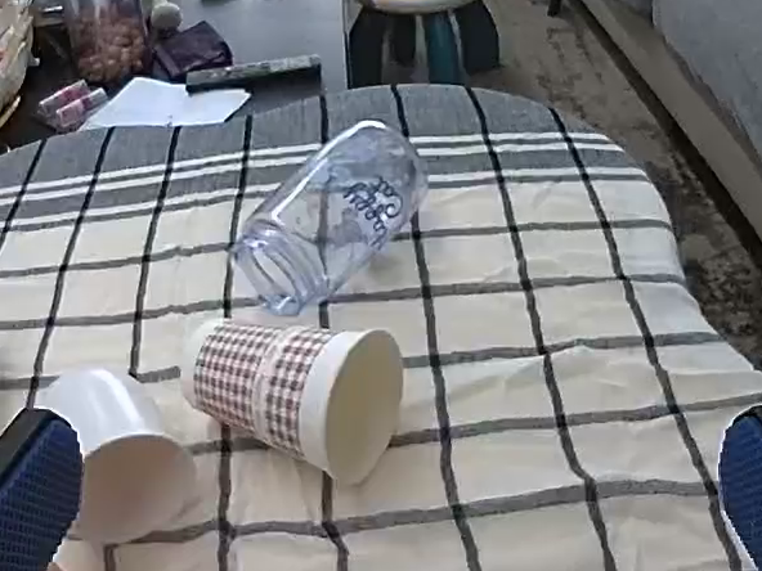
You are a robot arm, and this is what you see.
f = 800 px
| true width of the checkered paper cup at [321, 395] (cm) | 5.8 |
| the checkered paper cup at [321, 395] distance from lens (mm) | 324 |
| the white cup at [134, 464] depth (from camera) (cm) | 31.4 |
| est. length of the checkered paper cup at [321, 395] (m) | 0.105 |
